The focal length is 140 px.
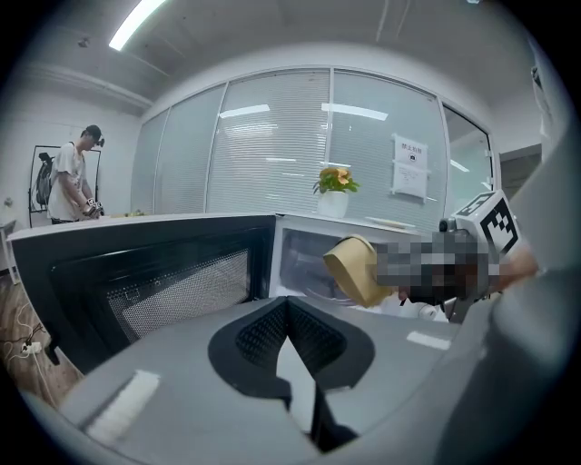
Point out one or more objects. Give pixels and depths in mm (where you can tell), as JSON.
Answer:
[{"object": "door", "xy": [137, 272]}, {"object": "container", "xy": [356, 271], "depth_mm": 170}]

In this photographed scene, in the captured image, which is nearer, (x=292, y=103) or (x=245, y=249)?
(x=245, y=249)

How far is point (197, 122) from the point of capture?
3.771ft

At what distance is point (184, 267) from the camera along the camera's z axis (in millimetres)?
137

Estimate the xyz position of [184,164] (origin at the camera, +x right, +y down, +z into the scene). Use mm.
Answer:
(-1170, -735, 1243)

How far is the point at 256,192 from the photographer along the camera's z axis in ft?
3.648

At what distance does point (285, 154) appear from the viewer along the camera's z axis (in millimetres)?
1021

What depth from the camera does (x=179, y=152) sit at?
1.243 metres

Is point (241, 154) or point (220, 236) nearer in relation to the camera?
point (220, 236)

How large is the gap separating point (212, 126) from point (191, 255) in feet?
5.314

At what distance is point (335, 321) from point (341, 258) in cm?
13.1

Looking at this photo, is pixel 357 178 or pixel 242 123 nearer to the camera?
pixel 357 178

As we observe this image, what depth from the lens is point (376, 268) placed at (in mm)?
158

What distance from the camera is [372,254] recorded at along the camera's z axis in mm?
168

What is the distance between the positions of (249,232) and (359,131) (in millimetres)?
1194

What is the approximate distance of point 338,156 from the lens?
0.942 m

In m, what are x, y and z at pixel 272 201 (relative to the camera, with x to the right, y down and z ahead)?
(-0.128, -0.233, 1.092)

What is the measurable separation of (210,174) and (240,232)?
1.325 meters
